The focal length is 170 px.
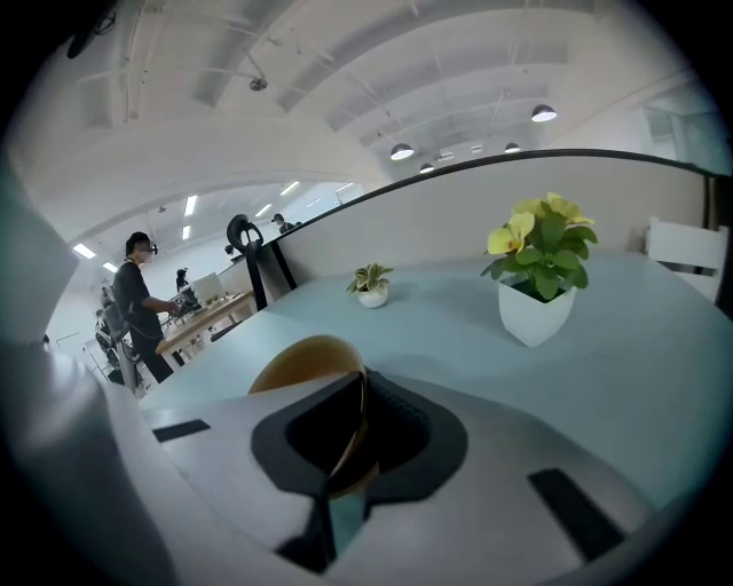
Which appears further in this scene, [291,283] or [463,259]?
[291,283]

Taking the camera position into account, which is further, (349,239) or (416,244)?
(349,239)

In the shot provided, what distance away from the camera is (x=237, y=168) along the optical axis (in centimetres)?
193.3

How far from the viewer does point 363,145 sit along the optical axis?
13.792ft

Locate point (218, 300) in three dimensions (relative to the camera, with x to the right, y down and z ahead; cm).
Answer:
(-124.1, 11.4, 115.6)

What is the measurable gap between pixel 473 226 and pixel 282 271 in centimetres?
86.5

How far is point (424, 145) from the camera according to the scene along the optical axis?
13.531ft

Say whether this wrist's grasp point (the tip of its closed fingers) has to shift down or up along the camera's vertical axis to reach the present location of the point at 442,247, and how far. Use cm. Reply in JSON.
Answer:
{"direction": "up", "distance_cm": 16.5}

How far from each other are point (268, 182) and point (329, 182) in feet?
5.265

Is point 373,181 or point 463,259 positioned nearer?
point 463,259

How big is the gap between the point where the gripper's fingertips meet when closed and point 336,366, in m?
0.038

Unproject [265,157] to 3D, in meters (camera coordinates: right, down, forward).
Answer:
(-1.772, -2.223, 2.276)

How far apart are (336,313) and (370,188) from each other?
542.9 centimetres

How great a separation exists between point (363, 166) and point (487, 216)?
5201 mm

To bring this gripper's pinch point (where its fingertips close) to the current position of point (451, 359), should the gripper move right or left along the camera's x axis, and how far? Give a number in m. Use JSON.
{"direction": "right", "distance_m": 0.104}

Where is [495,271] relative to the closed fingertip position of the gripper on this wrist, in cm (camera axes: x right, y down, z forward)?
(13.9, -6.9, 4.9)

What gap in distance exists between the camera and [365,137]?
3.780 m

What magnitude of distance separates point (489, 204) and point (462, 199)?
0.071m

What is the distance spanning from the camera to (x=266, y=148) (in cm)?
225.2

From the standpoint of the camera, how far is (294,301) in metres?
0.555

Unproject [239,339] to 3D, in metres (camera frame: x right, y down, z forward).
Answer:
(-0.357, 0.147, 0.403)

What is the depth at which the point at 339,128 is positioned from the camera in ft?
10.954

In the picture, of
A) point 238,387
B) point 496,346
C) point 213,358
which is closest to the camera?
point 496,346

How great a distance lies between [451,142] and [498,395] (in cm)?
622.2

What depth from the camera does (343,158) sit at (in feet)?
12.333

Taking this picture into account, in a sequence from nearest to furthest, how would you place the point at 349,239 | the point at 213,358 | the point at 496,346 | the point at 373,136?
1. the point at 496,346
2. the point at 213,358
3. the point at 349,239
4. the point at 373,136

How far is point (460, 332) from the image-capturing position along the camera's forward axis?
8.44 inches
